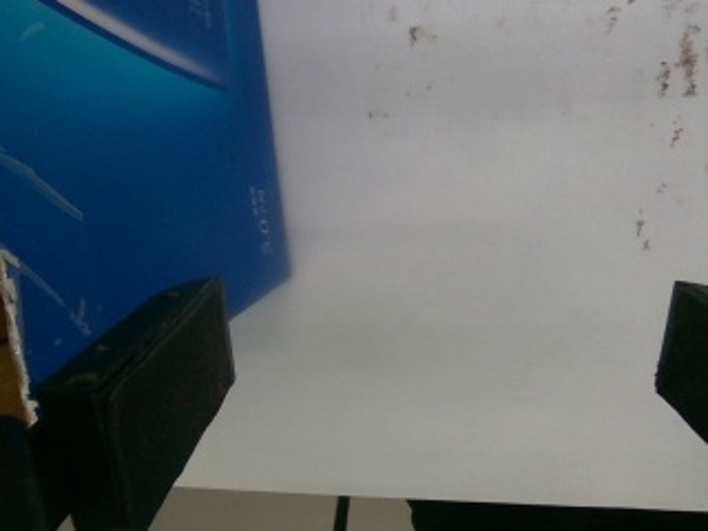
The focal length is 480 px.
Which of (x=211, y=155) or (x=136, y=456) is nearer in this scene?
(x=136, y=456)

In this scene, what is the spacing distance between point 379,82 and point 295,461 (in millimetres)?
223

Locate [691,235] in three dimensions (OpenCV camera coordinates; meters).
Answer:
(0.165, -0.015, 0.221)

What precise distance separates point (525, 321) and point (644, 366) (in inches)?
2.63

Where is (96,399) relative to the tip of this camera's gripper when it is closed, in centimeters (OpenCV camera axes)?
(-5.1, 0.9, -4.9)

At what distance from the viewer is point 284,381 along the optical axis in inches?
11.20

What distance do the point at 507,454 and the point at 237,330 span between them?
170 mm

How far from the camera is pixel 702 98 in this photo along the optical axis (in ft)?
0.678

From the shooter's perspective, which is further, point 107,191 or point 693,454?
point 693,454

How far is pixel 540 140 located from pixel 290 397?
0.197m

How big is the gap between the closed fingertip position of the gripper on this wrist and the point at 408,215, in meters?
0.140

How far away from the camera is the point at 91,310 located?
0.124 m

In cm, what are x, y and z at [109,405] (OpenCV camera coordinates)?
(-3.1, 1.8, 6.4)

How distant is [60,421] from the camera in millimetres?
64

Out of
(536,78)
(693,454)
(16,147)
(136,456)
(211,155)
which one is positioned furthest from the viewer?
(693,454)

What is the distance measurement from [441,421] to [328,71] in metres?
0.198

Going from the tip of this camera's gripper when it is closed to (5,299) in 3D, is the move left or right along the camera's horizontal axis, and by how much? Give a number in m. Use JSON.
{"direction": "left", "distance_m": 0.089}

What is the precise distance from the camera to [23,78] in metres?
0.108

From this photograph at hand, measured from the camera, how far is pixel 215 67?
7.60 inches

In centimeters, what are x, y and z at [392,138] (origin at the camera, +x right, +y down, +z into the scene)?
(2.0, -6.4, 24.0)

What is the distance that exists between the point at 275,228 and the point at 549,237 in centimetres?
13.9

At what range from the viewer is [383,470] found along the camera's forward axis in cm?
28.5

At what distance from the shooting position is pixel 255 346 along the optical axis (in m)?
0.283

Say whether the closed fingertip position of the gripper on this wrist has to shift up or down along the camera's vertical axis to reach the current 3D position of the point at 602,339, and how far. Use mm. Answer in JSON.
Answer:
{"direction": "down", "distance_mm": 31}

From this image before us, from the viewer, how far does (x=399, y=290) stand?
0.258m

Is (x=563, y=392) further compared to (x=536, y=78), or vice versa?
(x=563, y=392)

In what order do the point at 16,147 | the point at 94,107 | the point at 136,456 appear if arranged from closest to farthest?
the point at 136,456 < the point at 16,147 < the point at 94,107
